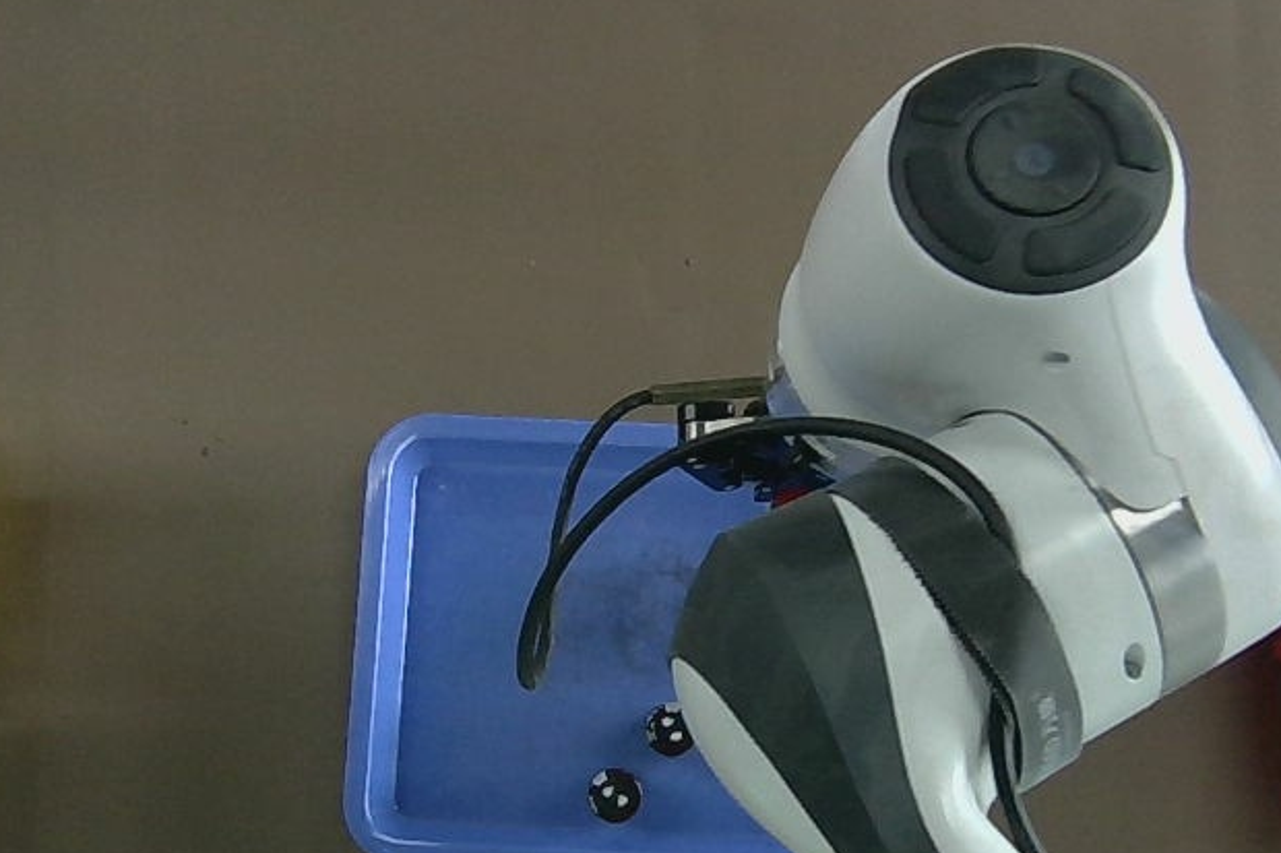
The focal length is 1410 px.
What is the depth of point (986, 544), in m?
0.361
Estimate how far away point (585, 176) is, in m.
0.886
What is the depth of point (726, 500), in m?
0.857
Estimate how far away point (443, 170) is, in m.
0.885
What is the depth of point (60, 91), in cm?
88.6
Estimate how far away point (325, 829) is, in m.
0.842
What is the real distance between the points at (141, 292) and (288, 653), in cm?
24.5
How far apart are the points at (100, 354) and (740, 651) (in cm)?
65.1
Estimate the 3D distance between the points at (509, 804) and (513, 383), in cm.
25.8
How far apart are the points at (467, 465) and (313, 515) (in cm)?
9.9
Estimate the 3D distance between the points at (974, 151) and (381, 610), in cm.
55.9
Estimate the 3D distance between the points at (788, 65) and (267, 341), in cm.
36.9
